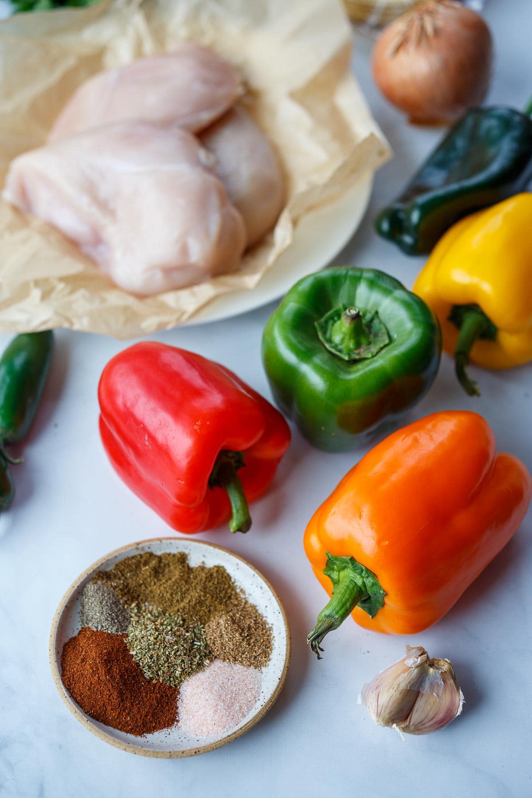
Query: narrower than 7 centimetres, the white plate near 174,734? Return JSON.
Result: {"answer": false}
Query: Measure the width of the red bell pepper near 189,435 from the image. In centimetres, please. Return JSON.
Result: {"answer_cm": 7.6}
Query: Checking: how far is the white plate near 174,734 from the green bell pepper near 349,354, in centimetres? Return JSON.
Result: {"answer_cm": 19.7}
